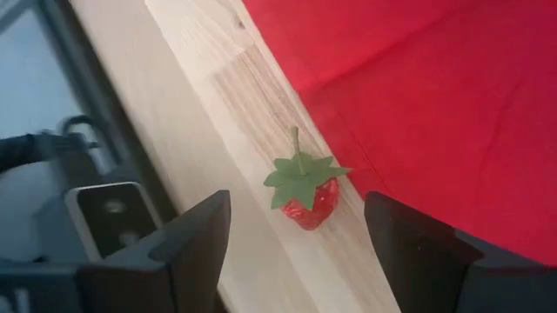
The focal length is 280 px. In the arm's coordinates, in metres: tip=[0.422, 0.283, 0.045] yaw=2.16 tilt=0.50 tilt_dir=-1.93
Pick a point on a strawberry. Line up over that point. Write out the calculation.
Strawberry: pixel (302, 179)
Going straight down, the gripper lands at: (314, 197)
Offset right in the image ~ -0.006 m
Offset up in the image ~ 0.007 m
Image right, in the arm's axes = (cos(yaw), sin(yaw)) = (cos(2.16), sin(2.16)) = (-0.556, 0.831)
Image up, in the arm's axes = (-sin(yaw), cos(yaw)) = (-0.831, -0.556)
Move = offset right * image right + offset up * image up = -0.006 * (-0.556, 0.831) + 0.007 * (-0.831, -0.556) = (-0.002, -0.009) m
New position = tip + move = (0.422, 0.283) + (-0.002, -0.009) = (0.420, 0.274) m
Distance to move = sqrt((-0.002)**2 + (-0.009)**2) = 0.009 m
Lined up before moving (within 0.02 m)? 0.009 < 0.02, so yes
